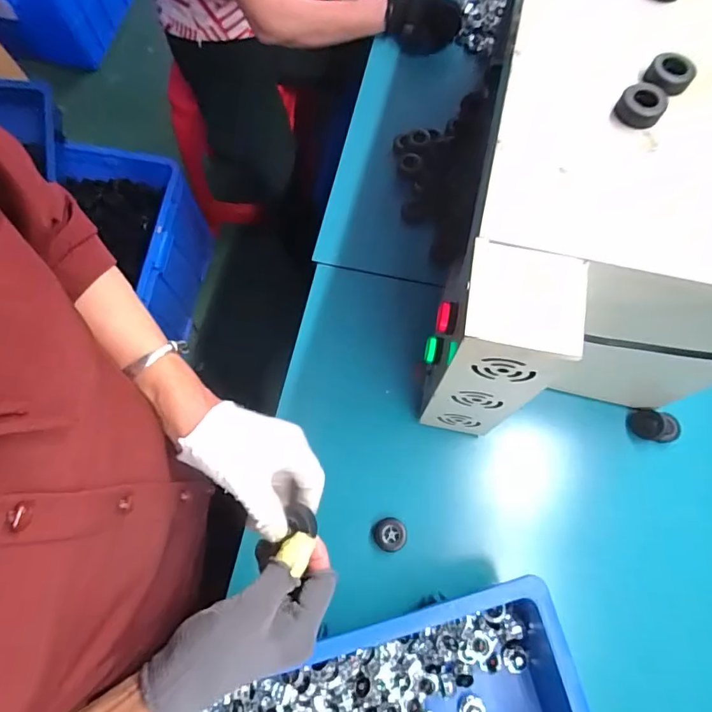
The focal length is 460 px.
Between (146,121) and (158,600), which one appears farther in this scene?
(146,121)

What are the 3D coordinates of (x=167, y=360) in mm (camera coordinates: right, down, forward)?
(-153, 3, 375)

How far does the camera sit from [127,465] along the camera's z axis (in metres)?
0.29

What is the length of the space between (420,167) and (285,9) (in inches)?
13.73

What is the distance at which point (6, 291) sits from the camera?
22.7 centimetres

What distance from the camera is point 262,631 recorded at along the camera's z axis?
33.2cm

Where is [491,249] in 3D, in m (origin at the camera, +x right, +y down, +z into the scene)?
(0.106, -0.083, 0.358)

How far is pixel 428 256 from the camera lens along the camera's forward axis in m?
0.66

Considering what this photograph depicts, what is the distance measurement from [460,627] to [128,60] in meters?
1.98

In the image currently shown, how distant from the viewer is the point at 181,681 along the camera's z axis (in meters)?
0.32

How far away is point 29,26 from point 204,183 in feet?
3.00

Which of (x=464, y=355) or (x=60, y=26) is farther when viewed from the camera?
(x=60, y=26)

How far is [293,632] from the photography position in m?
0.34

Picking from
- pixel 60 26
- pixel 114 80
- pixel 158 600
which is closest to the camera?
pixel 158 600

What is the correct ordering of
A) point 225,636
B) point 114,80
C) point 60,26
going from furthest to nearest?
point 114,80 → point 60,26 → point 225,636

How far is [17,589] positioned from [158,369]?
18.5 cm

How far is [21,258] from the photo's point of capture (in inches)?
9.91

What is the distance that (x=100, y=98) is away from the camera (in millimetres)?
1707

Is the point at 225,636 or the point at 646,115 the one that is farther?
the point at 646,115

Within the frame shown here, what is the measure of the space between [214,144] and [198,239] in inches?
10.47

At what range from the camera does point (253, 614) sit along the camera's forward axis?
0.34 m

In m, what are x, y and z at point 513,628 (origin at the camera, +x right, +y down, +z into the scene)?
(0.166, 0.287, 0.486)

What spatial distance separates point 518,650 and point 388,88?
82.8cm
